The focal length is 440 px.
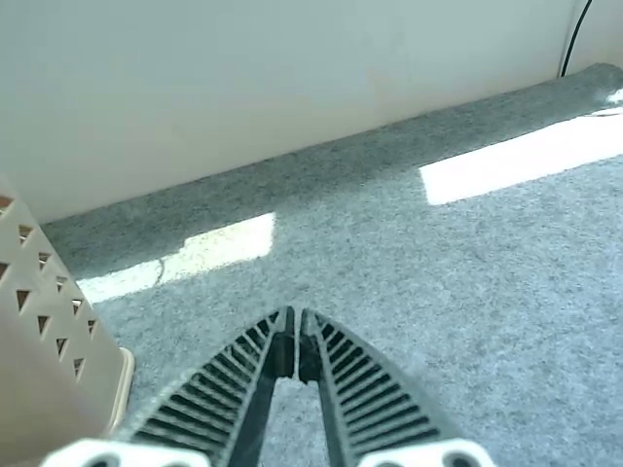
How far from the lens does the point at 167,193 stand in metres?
0.444

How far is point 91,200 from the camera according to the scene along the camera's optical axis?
0.439 metres

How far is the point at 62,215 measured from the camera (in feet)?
1.437

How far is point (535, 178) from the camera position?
14.15 inches

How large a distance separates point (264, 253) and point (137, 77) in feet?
0.659

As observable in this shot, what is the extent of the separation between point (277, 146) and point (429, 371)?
0.304 meters

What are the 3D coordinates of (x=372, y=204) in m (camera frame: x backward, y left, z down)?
(-0.368, -0.042, -0.025)

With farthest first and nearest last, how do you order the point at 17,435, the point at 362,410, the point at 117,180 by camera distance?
the point at 117,180
the point at 17,435
the point at 362,410

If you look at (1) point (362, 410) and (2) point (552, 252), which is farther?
(2) point (552, 252)

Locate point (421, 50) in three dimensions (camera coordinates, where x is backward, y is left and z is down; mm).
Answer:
(-452, -102, -189)

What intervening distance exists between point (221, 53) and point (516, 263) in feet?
1.001

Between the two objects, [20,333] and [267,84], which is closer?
[20,333]

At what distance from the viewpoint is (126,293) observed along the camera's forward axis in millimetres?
328

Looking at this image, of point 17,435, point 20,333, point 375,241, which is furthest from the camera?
point 375,241

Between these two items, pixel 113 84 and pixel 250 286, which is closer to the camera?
pixel 250 286

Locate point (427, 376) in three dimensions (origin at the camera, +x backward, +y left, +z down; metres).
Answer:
(-0.231, -0.055, 0.075)

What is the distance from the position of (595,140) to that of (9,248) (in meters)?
0.436

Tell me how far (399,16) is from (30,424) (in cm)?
42.8

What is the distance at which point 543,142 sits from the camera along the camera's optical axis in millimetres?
403

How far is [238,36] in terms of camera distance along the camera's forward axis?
39.5 cm

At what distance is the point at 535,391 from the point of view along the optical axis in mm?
215

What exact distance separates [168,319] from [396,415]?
9.59 inches

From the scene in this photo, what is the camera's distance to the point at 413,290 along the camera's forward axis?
28.2 cm
